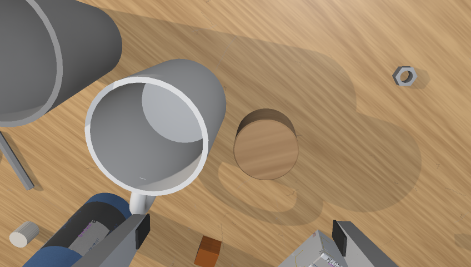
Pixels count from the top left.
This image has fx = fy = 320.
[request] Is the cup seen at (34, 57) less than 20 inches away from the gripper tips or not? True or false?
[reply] True.
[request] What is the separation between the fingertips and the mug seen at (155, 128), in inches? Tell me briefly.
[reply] About 5.2 inches from the mug seen at (155, 128).
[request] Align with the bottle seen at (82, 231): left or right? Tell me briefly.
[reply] I'm going with left.
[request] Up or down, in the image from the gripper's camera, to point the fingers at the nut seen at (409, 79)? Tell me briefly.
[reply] Up in the wrist-cam view.
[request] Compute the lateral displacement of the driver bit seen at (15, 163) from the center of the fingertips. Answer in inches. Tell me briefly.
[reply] Probably 7.8 inches left.
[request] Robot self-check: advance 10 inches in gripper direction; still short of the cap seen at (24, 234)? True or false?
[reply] False.
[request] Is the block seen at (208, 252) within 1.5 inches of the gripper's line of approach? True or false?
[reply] False.
